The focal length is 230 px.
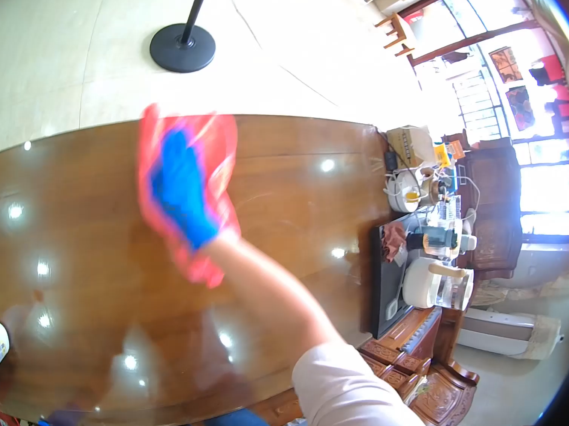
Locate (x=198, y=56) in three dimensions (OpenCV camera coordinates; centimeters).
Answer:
(-36.9, -71.6, 82.6)

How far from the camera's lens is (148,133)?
0.307 m

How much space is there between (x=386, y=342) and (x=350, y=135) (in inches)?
51.63

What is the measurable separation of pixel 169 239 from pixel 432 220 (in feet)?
3.040

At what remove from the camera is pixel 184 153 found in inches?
13.84

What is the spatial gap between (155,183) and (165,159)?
0.044 meters

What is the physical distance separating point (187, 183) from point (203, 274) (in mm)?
158

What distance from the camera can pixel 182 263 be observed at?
34.9 centimetres

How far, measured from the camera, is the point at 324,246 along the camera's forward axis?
21.26 inches

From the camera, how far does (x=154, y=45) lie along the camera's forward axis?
721 mm

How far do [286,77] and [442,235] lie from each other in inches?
31.61

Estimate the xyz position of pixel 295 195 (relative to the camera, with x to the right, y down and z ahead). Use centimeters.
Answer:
(2.2, -3.5, 47.4)

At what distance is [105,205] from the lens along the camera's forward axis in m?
0.304

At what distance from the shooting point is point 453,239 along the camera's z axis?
1.958ft

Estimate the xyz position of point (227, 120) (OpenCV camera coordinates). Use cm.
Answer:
(-10.1, -16.9, 39.2)

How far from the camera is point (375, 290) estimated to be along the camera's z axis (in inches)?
23.88

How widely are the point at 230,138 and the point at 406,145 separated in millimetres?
538

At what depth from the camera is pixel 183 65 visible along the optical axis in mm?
805
